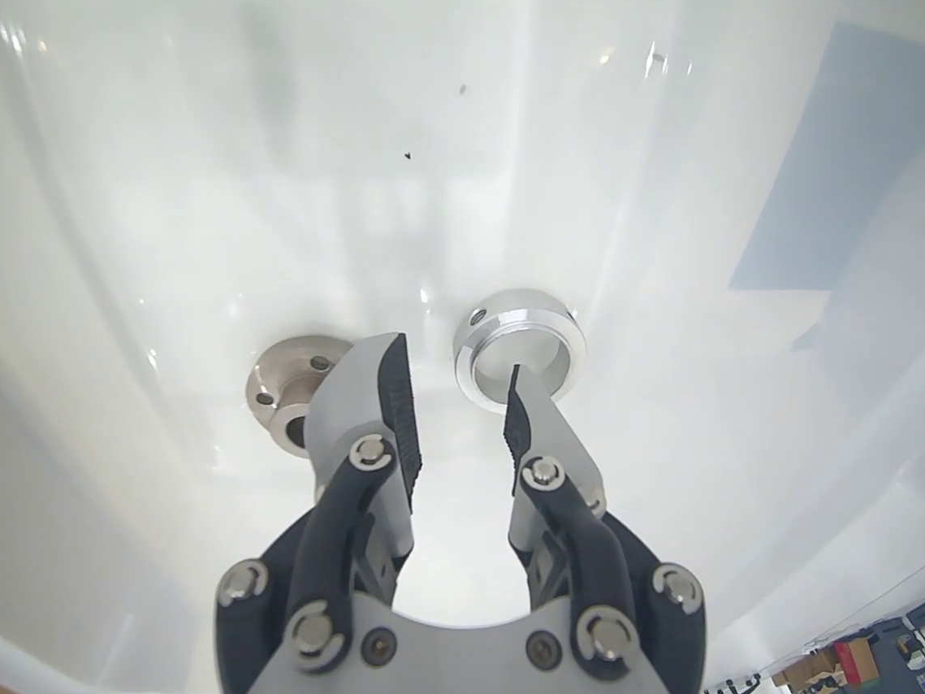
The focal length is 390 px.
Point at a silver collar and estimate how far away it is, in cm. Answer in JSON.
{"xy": [521, 306], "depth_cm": 13.5}
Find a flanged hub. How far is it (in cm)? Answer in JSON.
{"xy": [279, 390], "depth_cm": 14.6}
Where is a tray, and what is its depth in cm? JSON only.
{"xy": [196, 186], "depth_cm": 11.2}
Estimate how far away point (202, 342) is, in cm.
14.4
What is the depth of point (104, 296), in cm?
12.9
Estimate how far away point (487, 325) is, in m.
0.137
